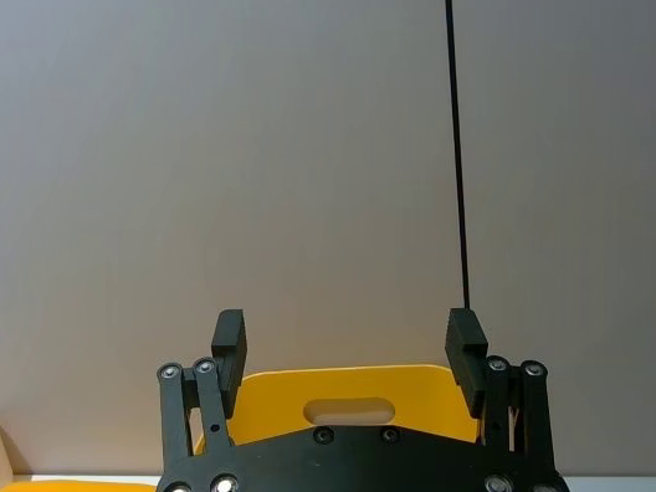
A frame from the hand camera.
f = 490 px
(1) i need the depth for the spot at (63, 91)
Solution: About 0.351 m.
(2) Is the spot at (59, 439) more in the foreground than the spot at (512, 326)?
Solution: No.
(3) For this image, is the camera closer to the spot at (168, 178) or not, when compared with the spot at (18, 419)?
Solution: Yes.
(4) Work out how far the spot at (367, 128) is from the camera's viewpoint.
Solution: Close to 0.334 m.
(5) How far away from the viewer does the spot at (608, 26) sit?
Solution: 0.291 m or so.
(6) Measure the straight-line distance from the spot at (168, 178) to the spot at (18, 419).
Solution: Somewhere around 0.328 m.
